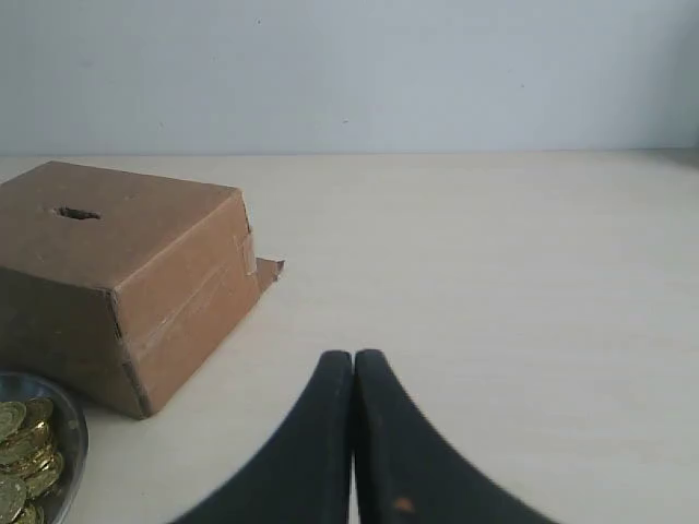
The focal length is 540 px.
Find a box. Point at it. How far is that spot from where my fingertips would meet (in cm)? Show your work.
Where the fingertips would meet: pixel (354, 391), depth ≈ 12.0 cm
Box: pixel (120, 274), depth ≈ 30.5 cm
Ahead = object depth - fingertip depth = 30.5 - 12.0 = 18.5 cm
Right of the fingertips ≈ -12.9 cm
Down from the fingertips ≈ -1.5 cm
Total distance = √(ahead² + right² + down²) = √(18.5² + (-12.9)² + (-1.5)²) = 22.6 cm
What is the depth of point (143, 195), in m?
0.389
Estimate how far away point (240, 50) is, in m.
0.641
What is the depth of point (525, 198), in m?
0.572
